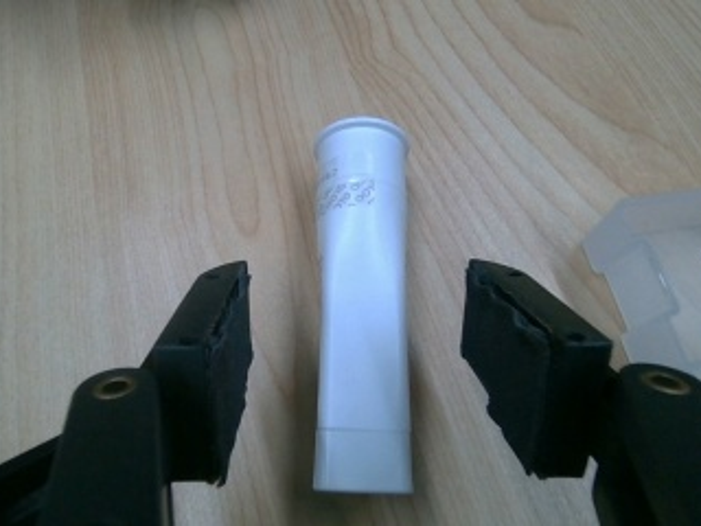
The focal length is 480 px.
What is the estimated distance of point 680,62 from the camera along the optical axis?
17.3cm

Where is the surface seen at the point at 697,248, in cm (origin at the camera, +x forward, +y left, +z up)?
(14.2, -9.8, 0.4)

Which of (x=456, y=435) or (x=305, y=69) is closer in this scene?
(x=456, y=435)

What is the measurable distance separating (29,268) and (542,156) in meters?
0.157

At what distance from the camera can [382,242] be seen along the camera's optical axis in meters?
0.114

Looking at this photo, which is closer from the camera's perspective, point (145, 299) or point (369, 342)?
point (369, 342)

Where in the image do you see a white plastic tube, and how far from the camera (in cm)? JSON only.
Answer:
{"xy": [358, 318], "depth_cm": 10.6}

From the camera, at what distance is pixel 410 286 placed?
0.133 meters

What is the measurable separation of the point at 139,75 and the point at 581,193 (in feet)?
0.495

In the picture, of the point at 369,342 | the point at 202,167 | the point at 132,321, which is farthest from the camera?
the point at 202,167

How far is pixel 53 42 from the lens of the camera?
0.547 feet

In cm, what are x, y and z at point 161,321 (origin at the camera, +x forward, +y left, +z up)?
(12.5, 5.1, -1.6)

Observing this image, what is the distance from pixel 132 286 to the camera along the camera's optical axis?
0.423ft

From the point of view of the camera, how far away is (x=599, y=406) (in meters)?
0.071

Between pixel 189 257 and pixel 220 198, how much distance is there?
21mm

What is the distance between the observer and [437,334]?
0.128 meters

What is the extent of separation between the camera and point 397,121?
15.7 cm
